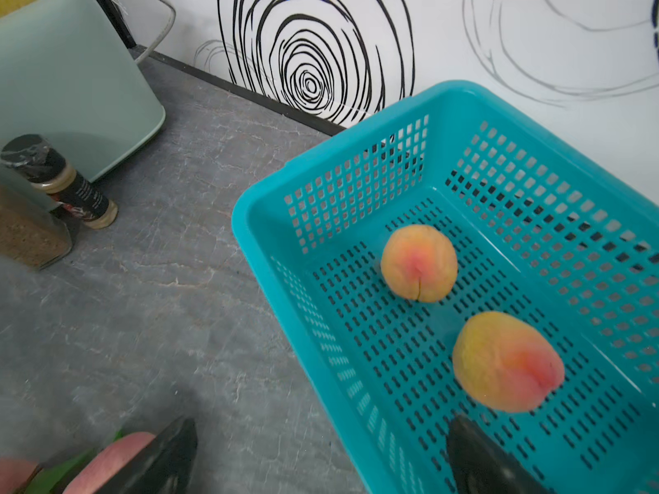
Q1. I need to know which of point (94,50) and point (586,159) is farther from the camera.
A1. Point (94,50)

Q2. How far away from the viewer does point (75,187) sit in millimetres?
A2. 289 mm

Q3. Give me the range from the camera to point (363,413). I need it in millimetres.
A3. 171 mm

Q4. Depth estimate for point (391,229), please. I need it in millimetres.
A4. 321 mm

